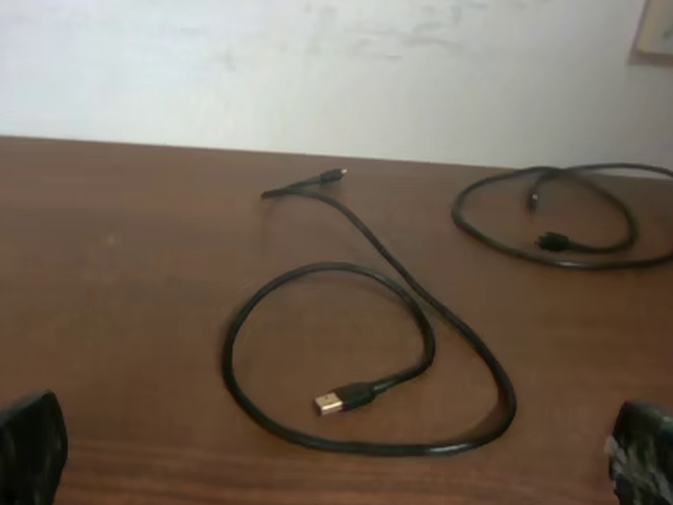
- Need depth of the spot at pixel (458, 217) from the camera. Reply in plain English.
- The spot at pixel (458, 217) sits 523mm from the camera.
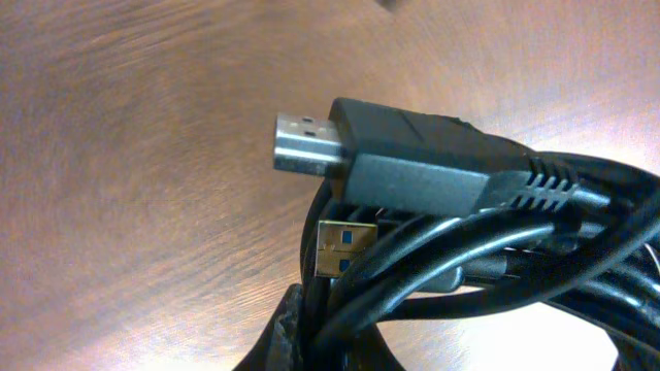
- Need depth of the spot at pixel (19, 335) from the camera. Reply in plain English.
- The spot at pixel (19, 335) sits 235mm from the camera.
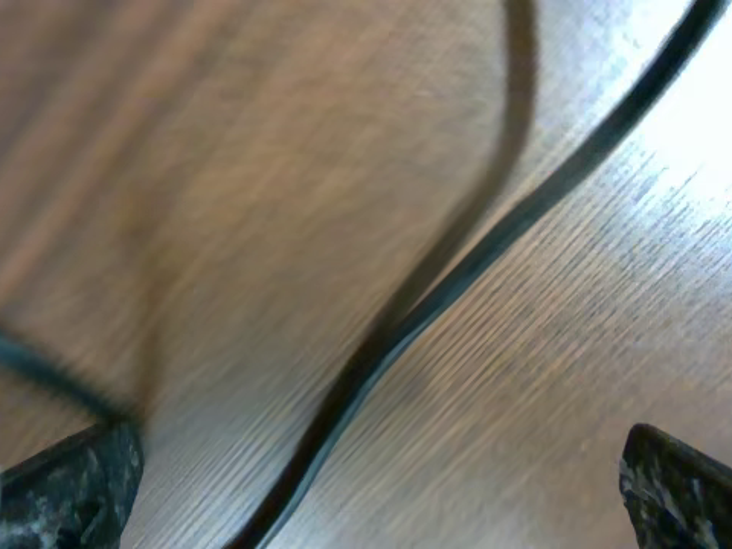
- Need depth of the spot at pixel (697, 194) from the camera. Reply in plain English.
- The spot at pixel (697, 194) sits 123mm from the camera.
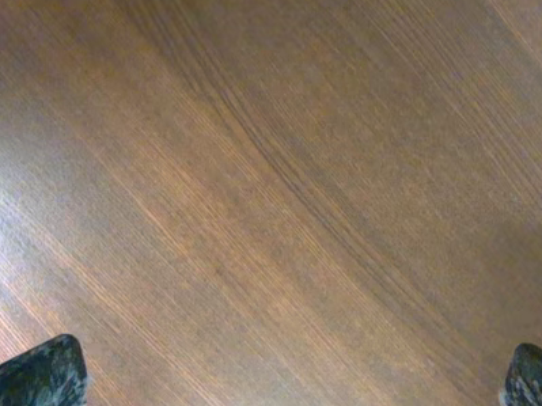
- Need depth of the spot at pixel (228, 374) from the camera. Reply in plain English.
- The spot at pixel (228, 374) sits 390mm from the camera.
